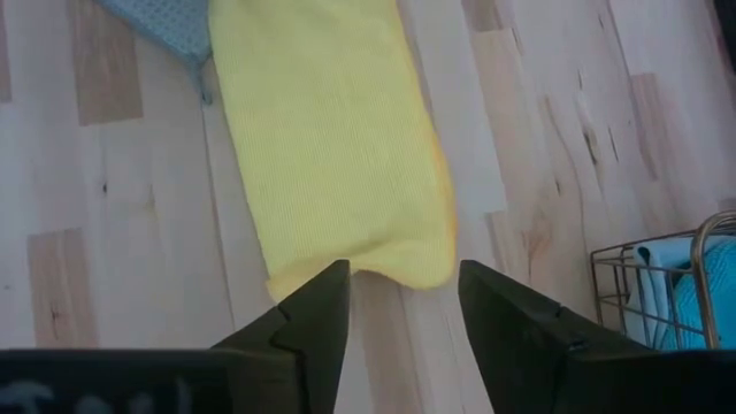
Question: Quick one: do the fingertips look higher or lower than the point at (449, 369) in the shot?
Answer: higher

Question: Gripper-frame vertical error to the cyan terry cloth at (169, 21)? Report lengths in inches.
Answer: up by 3.6

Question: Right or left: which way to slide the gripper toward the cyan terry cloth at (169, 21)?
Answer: left

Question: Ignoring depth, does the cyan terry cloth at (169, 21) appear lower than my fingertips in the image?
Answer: no

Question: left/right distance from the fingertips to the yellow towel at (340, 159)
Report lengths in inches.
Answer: left by 1.2

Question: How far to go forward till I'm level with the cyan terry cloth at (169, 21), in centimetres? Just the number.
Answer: 22.1

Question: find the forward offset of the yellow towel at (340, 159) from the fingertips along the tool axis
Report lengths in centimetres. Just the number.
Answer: 16.8

